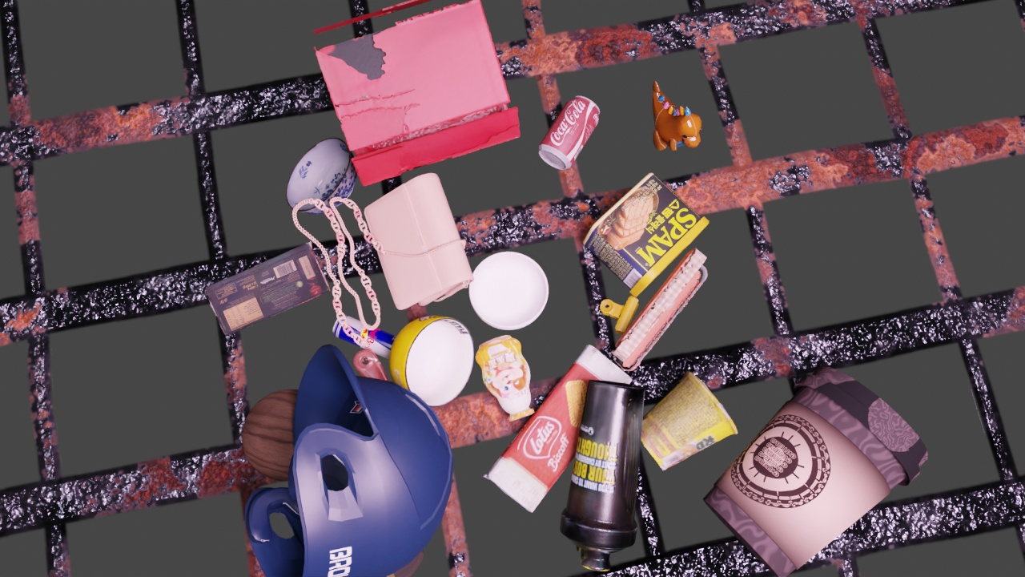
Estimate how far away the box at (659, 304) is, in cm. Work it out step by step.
Endpoints: (705, 255), (619, 364)
Real size ≈ 18.7 cm
Apparent size = sqrt((705 - 619)^2 + (364 - 255)^2) = 139 px
Focal length ≈ 730 px
Distance = focal length * real size / apparent size = 730 * 18.7 / 139 = 98.2 cm
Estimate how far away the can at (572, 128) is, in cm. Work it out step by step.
Endpoints: (590, 99), (549, 165)
Real size ≈ 11.0 cm
Apparent size = sqrt((590 - 549)^2 + (165 - 99)^2) = 78 px
Distance = focal length * real size / apparent size = 730 * 11.0 / 78 = 102.9 cm
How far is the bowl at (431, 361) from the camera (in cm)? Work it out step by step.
Endpoints: (432, 315), (432, 407)
Real size ≈ 11.8 cm
Apparent size = 407 - 315 = 92 px
Distance = focal length * real size / apparent size = 730 * 11.8 / 92 = 93.6 cm
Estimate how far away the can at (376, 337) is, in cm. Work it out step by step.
Endpoints: (334, 323), (391, 347)
Real size ≈ 8.3 cm
Apparent size = sqrt((391 - 334)^2 + (347 - 323)^2) = 62 px
Distance = focal length * real size / apparent size = 730 * 8.3 / 62 = 97.7 cm
